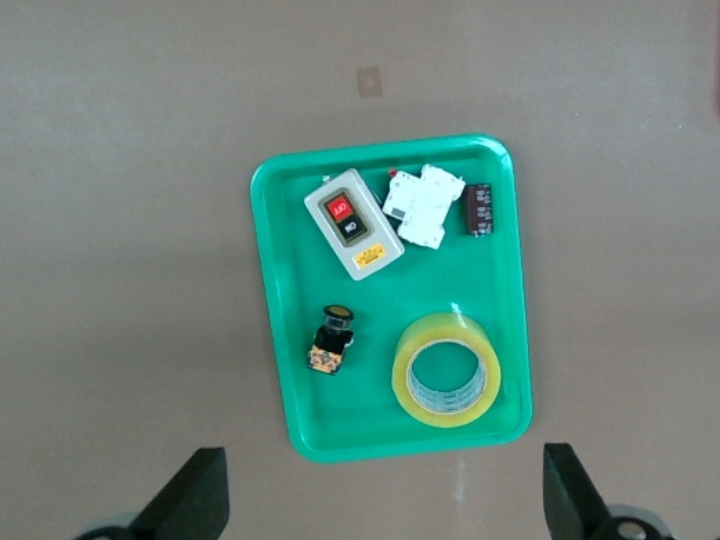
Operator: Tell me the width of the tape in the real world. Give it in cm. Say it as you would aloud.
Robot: eleven centimetres
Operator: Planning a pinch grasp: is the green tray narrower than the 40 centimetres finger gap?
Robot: yes
